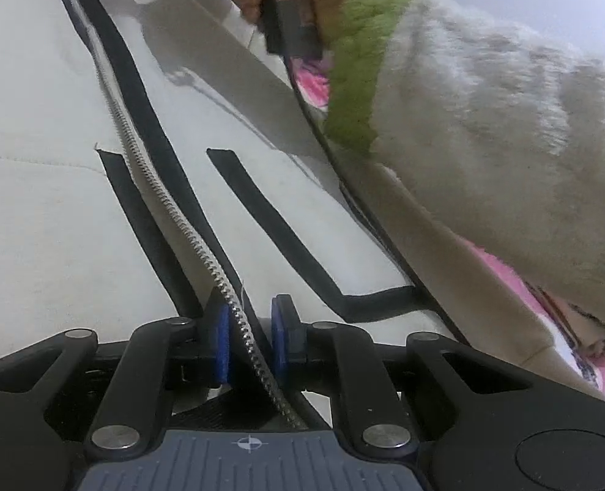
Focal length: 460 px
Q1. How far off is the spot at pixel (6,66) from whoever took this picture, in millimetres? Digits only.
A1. 163

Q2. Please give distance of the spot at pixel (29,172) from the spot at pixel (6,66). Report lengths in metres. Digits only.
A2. 0.078

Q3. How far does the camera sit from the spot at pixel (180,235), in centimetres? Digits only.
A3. 16.1

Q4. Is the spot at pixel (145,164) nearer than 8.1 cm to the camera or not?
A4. no

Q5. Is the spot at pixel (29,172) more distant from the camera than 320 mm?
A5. no

